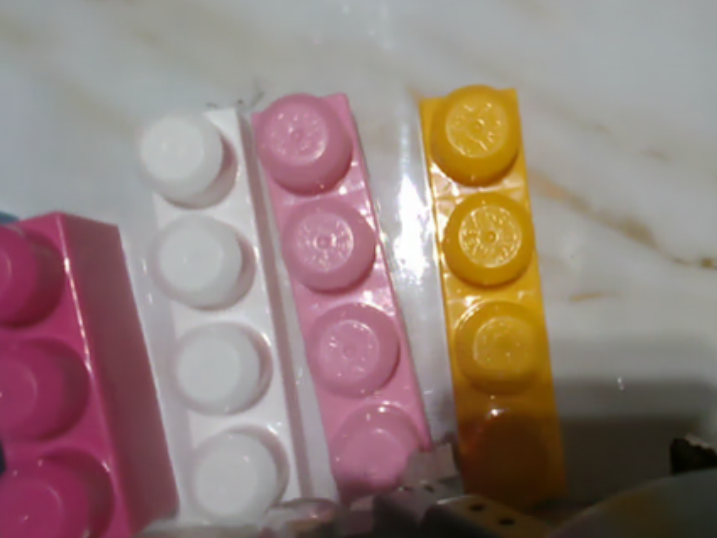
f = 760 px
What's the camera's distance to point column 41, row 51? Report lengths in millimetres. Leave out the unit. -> 273
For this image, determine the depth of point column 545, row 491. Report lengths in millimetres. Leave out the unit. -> 224
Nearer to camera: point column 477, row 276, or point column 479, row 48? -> point column 477, row 276
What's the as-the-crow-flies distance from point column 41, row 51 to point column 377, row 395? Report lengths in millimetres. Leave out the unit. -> 163
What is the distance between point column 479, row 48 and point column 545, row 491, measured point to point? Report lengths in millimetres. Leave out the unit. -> 146
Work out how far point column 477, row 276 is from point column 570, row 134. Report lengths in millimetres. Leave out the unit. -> 68
